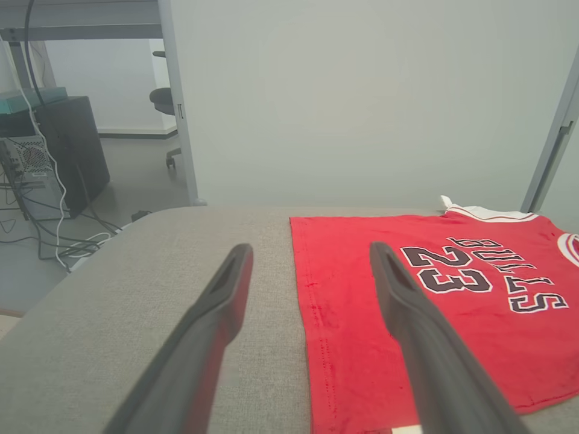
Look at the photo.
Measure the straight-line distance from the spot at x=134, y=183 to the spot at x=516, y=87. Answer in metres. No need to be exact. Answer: 1.89
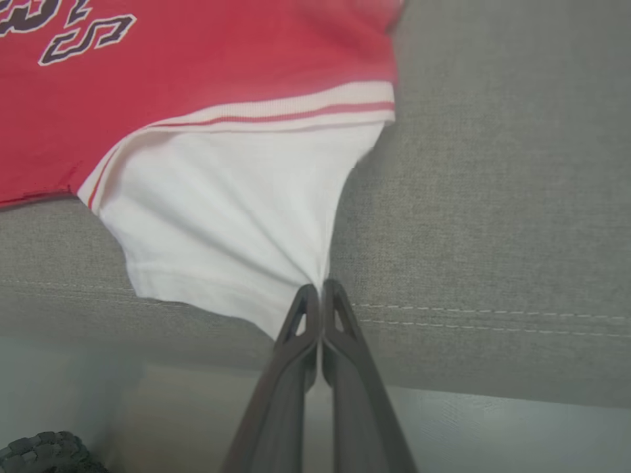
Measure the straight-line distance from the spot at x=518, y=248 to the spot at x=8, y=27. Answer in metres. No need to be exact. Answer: 0.31
